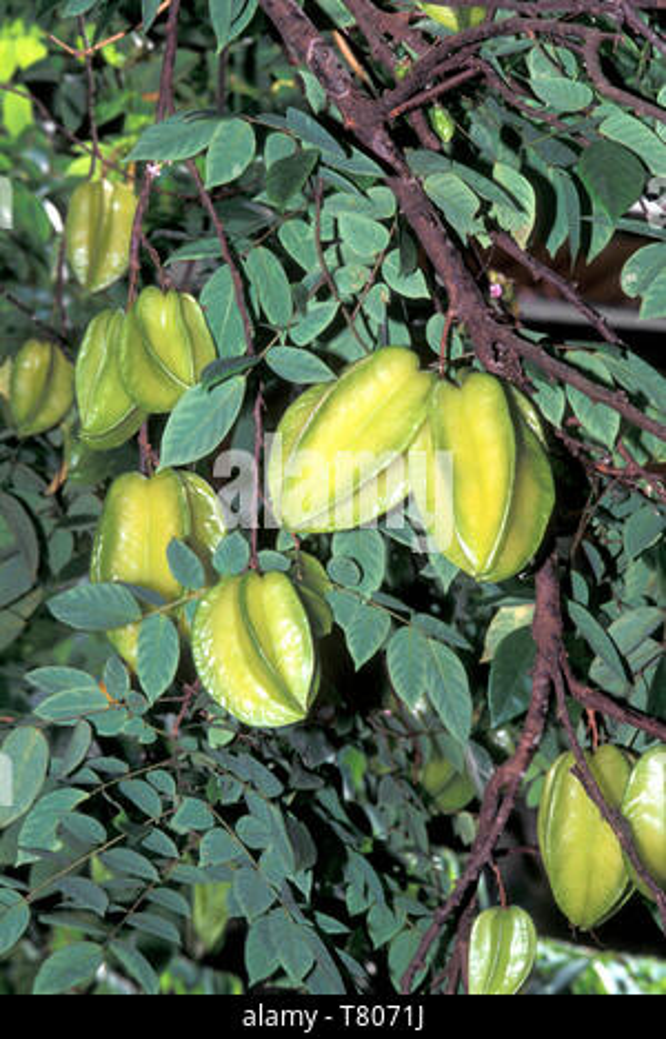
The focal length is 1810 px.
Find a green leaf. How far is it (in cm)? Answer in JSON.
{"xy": [449, 691], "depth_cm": 94.9}
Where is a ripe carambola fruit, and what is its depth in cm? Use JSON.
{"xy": [482, 476], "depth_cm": 79.7}
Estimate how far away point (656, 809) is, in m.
0.887
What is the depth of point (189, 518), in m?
0.939
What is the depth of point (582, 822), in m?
0.923
